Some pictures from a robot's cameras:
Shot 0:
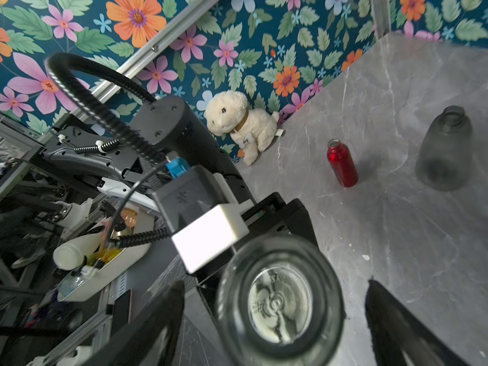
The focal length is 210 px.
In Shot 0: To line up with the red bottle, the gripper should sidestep right.
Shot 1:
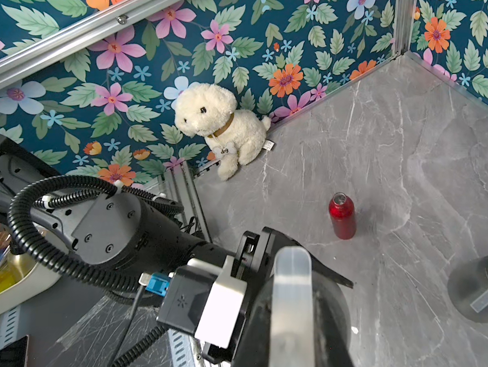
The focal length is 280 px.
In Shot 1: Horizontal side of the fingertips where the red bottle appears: right
